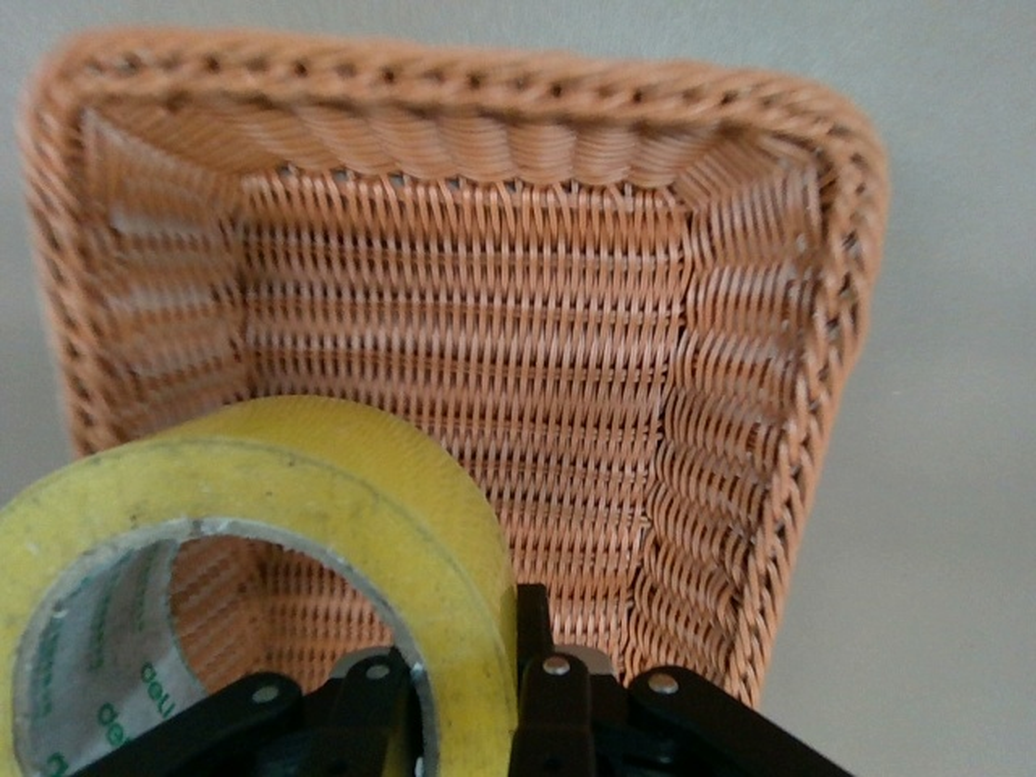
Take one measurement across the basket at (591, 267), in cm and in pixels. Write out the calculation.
True size: about 24.4 cm
Edge pixels: (34, 230), (836, 404)
Apparent size = sqrt((836 - 34)^2 + (404 - 230)^2) = 821 px
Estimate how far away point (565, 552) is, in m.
0.28
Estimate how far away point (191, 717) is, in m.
0.10
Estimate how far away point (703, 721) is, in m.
0.10
